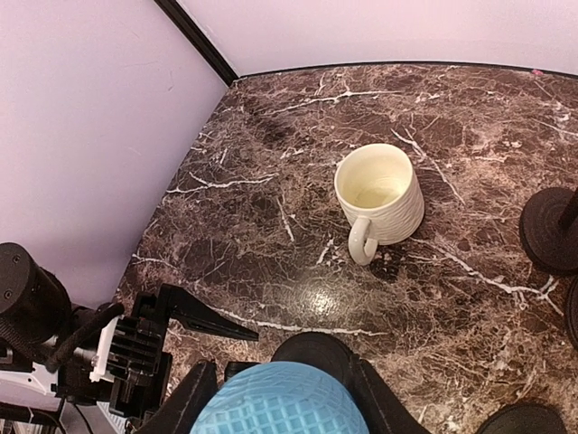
I'd like the distance from the camera to the mug.
A. 9.7 centimetres B. 31.1 centimetres C. 17.4 centimetres
B
Which direction and how far sideways to align the fingertips with the black stand near column 548, row 226?
A. left by 29.8 centimetres B. right by 29.8 centimetres
B
Would the hand remain short of the black stand near column 548, row 226 following a 7 centimetres forward move along its axis?
A. No B. Yes
B
Can you see if the mug is left of the fingertips?
A. No B. Yes
A
